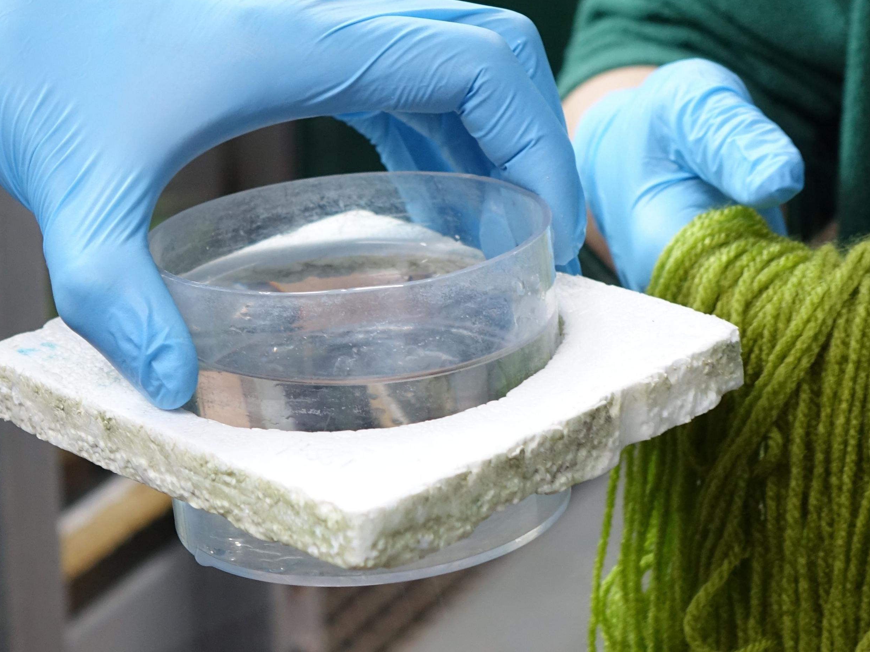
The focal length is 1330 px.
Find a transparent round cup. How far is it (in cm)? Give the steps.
Location: (361, 323)
Opposite edges: (190, 404), (548, 242)
Size in the image = √((548 - 190)² + (404 - 242)²) = 393 px
True size ≈ 9.5 cm
Depth = focal length · true size / size in the image = 1330 · 9.5 / 393 = 32.2 cm
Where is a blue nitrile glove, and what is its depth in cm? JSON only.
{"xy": [180, 93], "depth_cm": 33.9}
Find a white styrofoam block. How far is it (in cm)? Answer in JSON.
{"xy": [405, 464], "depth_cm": 28.2}
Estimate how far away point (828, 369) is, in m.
0.343
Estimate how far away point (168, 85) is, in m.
0.339
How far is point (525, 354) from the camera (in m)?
0.323
